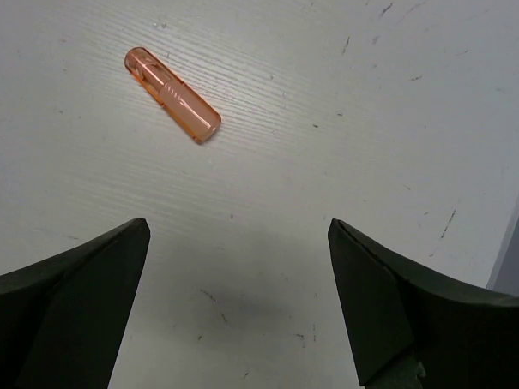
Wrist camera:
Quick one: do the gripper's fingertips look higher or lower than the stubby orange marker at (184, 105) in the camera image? lower
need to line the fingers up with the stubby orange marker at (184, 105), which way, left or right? left
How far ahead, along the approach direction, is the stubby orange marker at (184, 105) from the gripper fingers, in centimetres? 12.0 centimetres
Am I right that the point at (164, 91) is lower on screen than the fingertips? no
